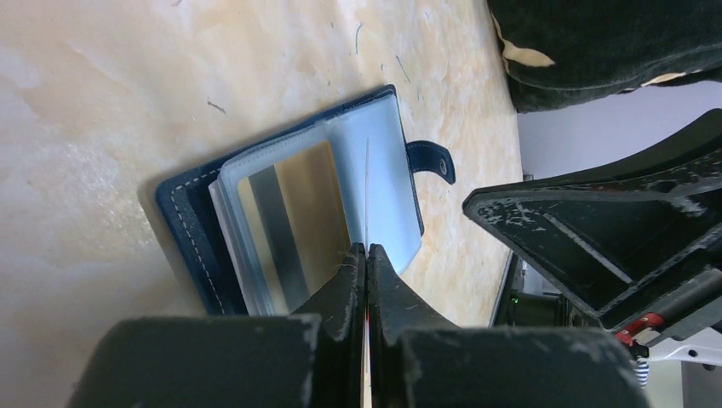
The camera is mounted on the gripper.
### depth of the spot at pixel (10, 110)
approx. 8.1 centimeters

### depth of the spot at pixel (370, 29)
approx. 20.9 centimeters

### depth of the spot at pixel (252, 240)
approx. 12.3 centimeters

